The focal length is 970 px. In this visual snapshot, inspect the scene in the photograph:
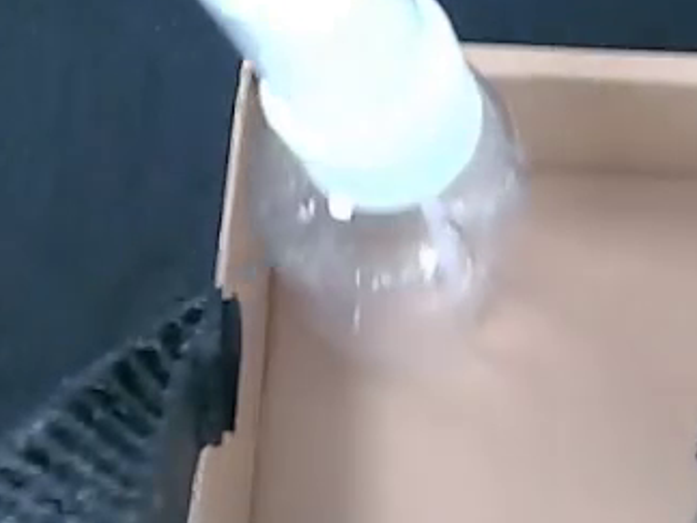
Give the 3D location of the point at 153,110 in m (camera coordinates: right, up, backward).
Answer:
(-0.051, 0.040, -0.253)

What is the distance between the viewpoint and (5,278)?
0.811 feet

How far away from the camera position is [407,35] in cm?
10.8

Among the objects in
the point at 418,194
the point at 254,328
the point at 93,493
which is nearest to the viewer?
the point at 93,493

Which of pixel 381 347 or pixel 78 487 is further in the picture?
pixel 381 347

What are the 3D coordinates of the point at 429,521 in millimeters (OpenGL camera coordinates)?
(18, -58, -227)

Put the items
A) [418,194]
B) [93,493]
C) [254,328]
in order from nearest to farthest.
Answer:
1. [93,493]
2. [418,194]
3. [254,328]

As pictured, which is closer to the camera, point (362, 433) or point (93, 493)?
point (93, 493)

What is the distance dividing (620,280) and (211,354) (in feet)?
0.47

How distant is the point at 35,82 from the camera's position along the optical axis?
25.7cm

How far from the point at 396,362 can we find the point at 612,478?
0.06m

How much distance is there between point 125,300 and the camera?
243 millimetres

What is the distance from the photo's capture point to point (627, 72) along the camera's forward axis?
19.8 centimetres

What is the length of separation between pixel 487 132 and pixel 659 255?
0.379ft

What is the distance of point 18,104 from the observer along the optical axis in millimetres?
256

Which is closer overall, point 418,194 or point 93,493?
point 93,493

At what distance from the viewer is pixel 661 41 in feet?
0.83

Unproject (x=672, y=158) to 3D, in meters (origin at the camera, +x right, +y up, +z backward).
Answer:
(0.076, 0.024, -0.232)

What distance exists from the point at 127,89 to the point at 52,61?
0.02m

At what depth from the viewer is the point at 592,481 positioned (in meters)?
0.23

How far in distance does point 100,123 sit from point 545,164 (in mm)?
116

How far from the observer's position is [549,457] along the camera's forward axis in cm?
23.0
